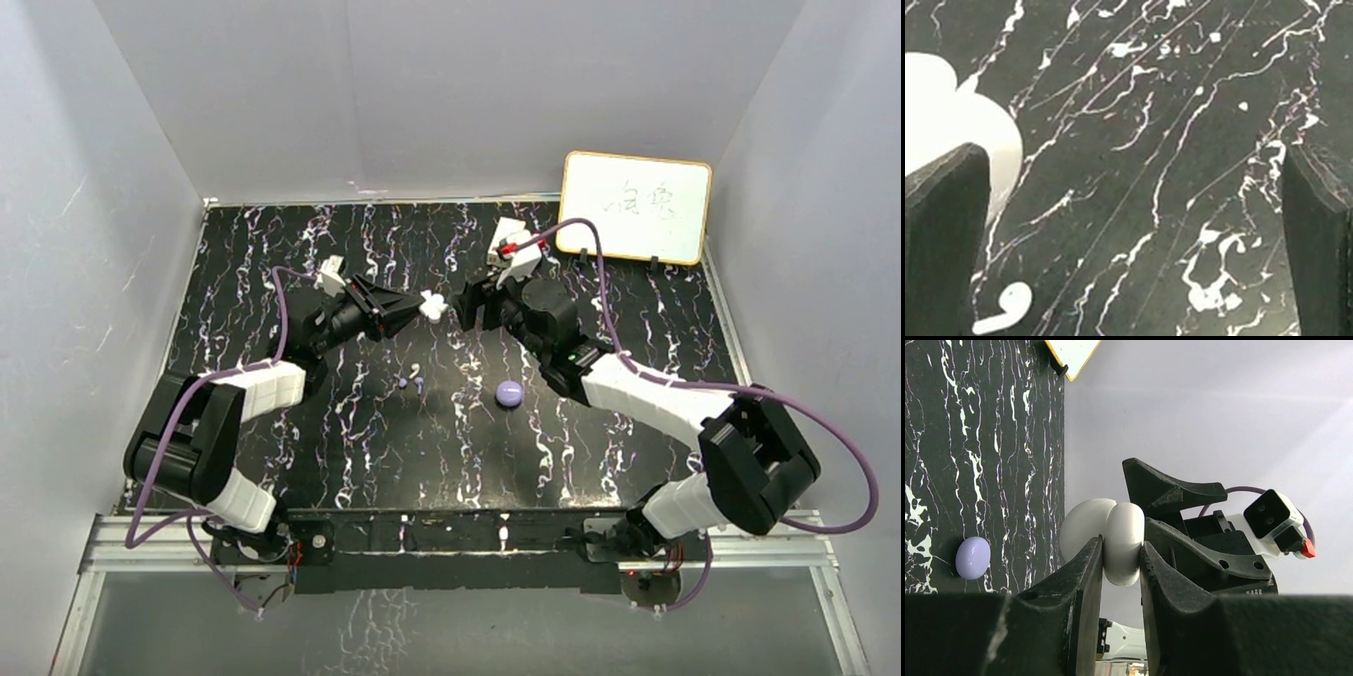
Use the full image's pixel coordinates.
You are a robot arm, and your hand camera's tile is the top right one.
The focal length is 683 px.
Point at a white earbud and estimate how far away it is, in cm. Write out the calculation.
Pixel: (1004, 307)
Edge pixels: (987, 333), (1028, 286)
Size in pixels = √((1028 - 987)² + (333 - 286)²) = 62 px
True size ≈ 2.9 cm
Distance from the camera = focal length · true size / size in pixels = 683 · 2.9 / 62 = 31.9 cm
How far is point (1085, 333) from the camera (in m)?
0.33
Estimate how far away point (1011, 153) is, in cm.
18.2
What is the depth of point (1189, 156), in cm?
36.3
